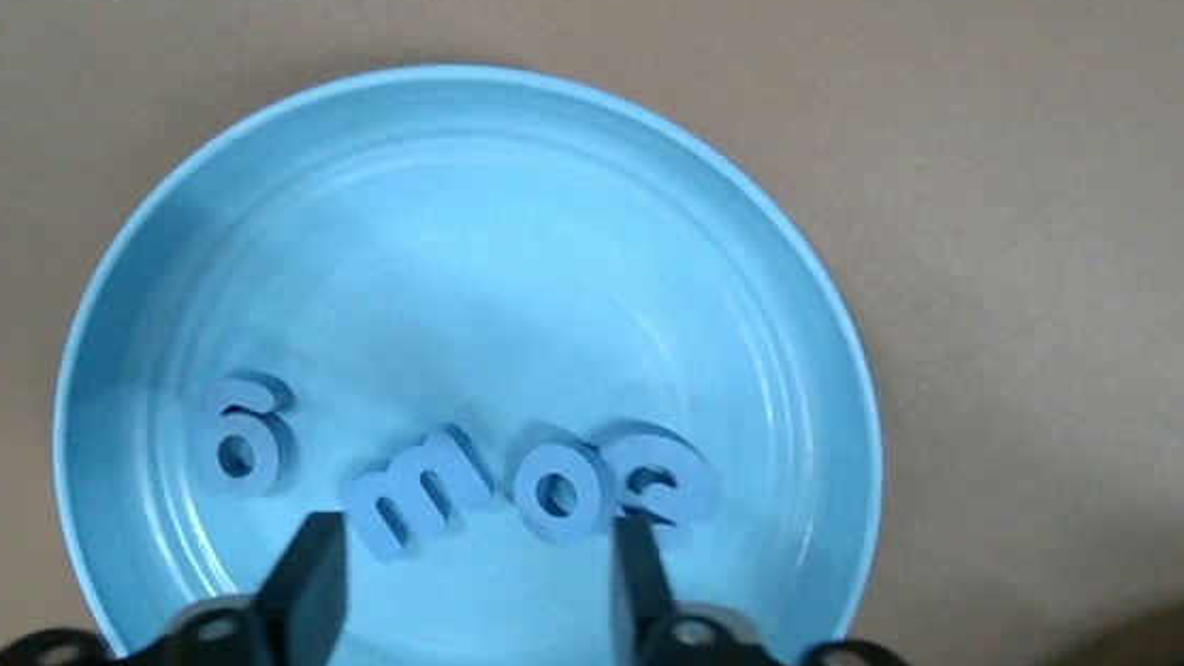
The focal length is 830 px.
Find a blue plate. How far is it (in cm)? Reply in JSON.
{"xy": [483, 173], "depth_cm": 19.6}
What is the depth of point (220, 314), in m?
0.21
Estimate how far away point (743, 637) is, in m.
0.20
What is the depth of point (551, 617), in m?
0.22
